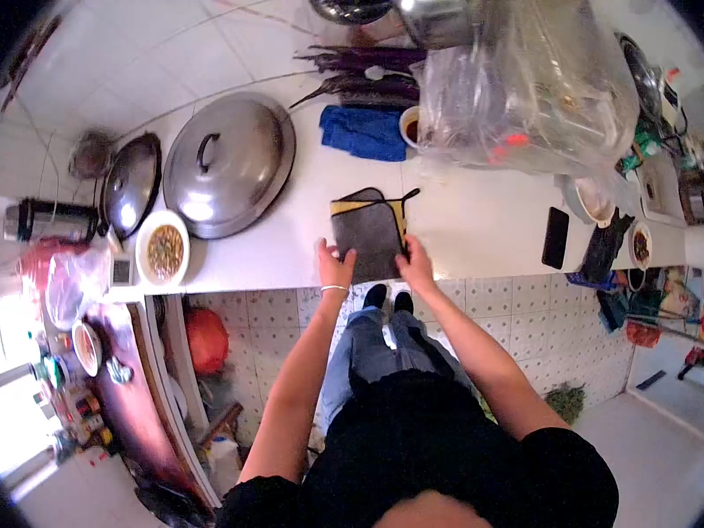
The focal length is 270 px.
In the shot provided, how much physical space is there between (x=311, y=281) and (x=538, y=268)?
0.604 m

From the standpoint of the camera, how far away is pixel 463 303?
1347mm

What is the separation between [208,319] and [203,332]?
91 mm

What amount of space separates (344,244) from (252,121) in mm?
411

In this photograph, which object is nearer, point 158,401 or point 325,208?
point 325,208

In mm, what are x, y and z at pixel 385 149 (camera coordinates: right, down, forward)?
(76, -269, 592)

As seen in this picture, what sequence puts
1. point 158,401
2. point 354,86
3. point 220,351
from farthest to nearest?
point 220,351 > point 158,401 > point 354,86

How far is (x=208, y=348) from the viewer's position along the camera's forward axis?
1.233 m

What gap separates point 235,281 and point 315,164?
35.1 cm

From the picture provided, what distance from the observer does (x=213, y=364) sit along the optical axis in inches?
48.60

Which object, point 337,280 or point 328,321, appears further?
point 337,280

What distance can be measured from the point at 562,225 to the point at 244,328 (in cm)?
151.5

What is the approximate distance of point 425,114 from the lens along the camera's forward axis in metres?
0.473

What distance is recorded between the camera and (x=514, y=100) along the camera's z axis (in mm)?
270

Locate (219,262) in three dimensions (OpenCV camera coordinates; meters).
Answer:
(-0.342, -0.006, 0.640)

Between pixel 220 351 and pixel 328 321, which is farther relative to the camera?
pixel 220 351

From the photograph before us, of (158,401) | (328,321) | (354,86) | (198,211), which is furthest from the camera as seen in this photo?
(158,401)

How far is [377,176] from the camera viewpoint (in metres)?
0.609

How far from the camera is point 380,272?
1.968ft

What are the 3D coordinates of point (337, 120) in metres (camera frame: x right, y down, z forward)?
(-0.038, -0.349, 0.592)

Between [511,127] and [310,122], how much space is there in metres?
0.472

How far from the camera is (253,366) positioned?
1.380 m

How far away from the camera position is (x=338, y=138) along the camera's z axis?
600 millimetres
